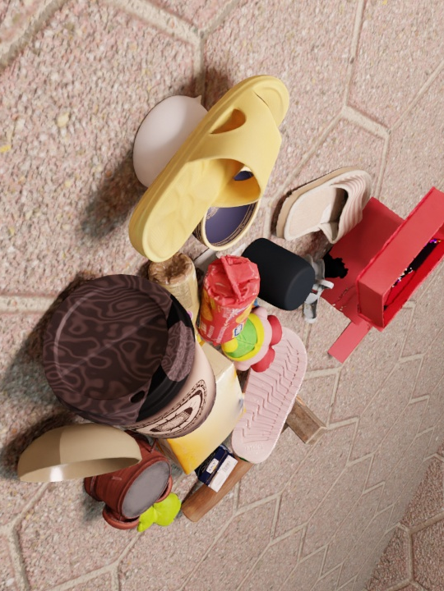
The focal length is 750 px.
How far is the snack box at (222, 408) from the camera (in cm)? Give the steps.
Edge pixels: (231, 361), (180, 468)
Actual size across the line of sight ≈ 17.9 cm
Apparent size = √((231 - 180)² + (468 - 361)²) = 119 px
Distance = focal length · actual size / apparent size = 750 · 17.9 / 119 = 112.8 cm
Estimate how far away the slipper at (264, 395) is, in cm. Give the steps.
Edge pixels: (292, 330), (242, 459)
Actual size across the line of sight ≈ 23.5 cm
Apparent size = √((292 - 242)² + (459 - 330)²) = 138 px
Distance = focal length · actual size / apparent size = 750 · 23.5 / 138 = 127.7 cm
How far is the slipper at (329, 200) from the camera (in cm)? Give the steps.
Edge pixels: (281, 205), (366, 205)
Actual size across the line of sight ≈ 13.8 cm
Apparent size = 366 - 281 = 85 px
Distance = focal length · actual size / apparent size = 750 · 13.8 / 85 = 121.8 cm
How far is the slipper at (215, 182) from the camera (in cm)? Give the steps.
Edge pixels: (284, 84), (147, 259)
Actual size across the line of sight ≈ 24.6 cm
Apparent size = √((284 - 147)² + (259 - 84)²) = 222 px
Distance = focal length · actual size / apparent size = 750 · 24.6 / 222 = 83.1 cm
